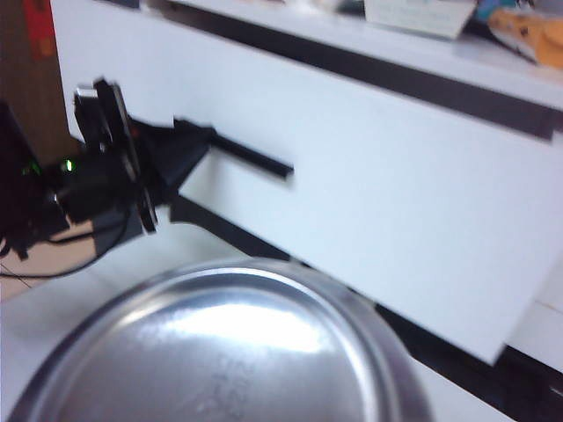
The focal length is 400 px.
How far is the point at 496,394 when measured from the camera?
492 mm

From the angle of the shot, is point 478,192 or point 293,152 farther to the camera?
point 293,152

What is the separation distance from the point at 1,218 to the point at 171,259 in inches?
11.37

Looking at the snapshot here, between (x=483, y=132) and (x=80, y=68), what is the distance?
0.469 metres

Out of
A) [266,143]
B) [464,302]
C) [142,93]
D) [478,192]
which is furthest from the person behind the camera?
[142,93]

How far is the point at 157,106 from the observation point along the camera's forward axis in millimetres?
454

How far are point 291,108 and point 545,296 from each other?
32.9 centimetres

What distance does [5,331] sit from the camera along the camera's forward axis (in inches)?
16.89

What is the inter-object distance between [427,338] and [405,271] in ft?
0.705

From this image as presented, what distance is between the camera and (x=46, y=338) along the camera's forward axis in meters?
0.431

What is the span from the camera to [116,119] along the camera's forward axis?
12.80 inches

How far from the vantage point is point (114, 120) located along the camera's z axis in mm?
325

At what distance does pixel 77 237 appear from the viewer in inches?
13.69

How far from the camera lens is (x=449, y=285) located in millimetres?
336

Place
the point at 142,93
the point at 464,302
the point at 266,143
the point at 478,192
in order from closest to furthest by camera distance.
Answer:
the point at 478,192
the point at 464,302
the point at 266,143
the point at 142,93

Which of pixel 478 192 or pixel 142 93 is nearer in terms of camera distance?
pixel 478 192

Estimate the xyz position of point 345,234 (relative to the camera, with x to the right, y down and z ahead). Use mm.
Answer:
(56, 23, 381)

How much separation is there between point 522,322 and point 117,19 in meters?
0.554

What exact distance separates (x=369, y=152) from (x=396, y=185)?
0.035 metres

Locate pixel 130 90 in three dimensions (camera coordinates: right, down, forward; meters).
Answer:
(-0.181, -0.139, 0.468)

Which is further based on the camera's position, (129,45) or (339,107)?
(129,45)

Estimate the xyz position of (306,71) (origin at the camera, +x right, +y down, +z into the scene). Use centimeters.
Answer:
(1.7, -11.5, 33.3)

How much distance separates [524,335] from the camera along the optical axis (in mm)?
449
